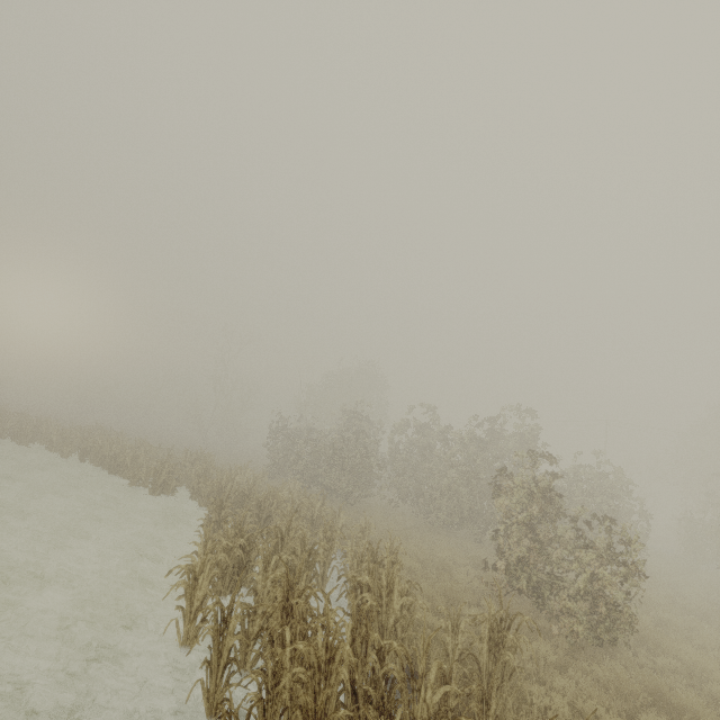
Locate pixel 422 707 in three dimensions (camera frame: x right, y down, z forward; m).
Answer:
(0.71, 3.95, 4.10)

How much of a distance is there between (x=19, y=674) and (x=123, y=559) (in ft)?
16.7

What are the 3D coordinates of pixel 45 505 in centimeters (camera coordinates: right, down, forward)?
(-1197, 555, 1370)

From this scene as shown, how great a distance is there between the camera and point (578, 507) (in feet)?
32.2

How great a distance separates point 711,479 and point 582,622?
24.5 m

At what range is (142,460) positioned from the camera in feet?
61.0

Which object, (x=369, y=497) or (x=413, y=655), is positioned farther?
(x=369, y=497)

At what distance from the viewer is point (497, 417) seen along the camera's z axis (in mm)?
19750

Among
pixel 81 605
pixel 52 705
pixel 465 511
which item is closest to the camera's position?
pixel 52 705

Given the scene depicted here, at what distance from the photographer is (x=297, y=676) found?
4660mm

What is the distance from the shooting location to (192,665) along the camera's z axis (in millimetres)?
6215

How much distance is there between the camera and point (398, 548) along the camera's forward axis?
28.9 feet

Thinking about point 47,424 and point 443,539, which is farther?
point 47,424

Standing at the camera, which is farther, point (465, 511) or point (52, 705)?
point (465, 511)

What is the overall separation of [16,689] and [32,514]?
959 centimetres

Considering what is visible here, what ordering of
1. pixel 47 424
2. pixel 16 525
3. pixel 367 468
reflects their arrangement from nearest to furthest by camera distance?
1. pixel 16 525
2. pixel 367 468
3. pixel 47 424

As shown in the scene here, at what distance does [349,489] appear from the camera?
65.1ft

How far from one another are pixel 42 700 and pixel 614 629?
10.4 meters

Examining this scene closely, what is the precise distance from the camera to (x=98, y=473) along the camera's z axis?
20.1 m

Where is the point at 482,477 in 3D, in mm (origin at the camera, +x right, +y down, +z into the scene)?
(6066, 5842, 17891)

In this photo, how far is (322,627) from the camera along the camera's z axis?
514 centimetres

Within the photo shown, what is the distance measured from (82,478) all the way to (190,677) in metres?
17.1

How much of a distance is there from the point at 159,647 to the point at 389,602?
4.36m
